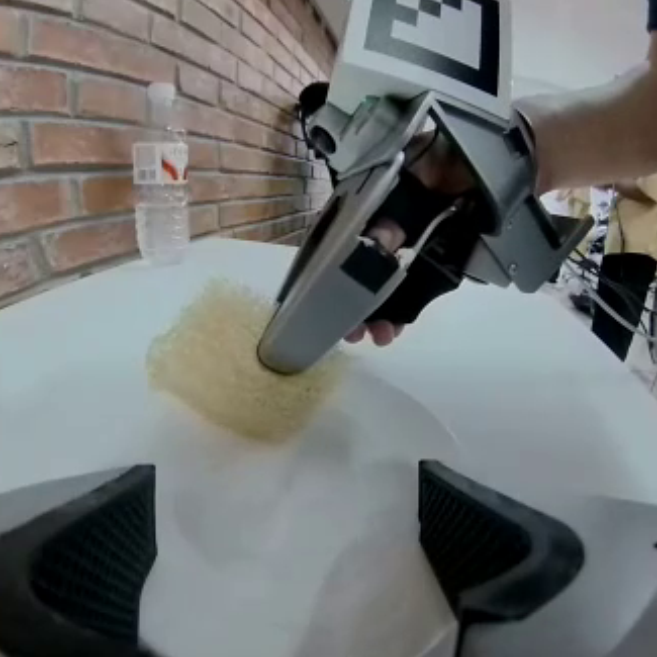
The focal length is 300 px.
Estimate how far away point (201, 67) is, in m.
0.422
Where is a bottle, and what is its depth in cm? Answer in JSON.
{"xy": [160, 164], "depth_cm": 32.3}
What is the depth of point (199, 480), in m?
0.119
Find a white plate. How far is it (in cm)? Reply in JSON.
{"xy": [290, 581], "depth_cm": 8.5}
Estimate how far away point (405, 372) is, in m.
0.203
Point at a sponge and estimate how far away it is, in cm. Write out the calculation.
Location: (205, 362)
Endpoints: (176, 321), (313, 411)
Size in pixels = sqrt((313 - 176)^2 + (411 - 321)^2) = 164 px
Actual size: about 8.4 cm
Distance from the camera = focal length * actual size / size in pixels = 300 * 8.4 / 164 = 15.4 cm
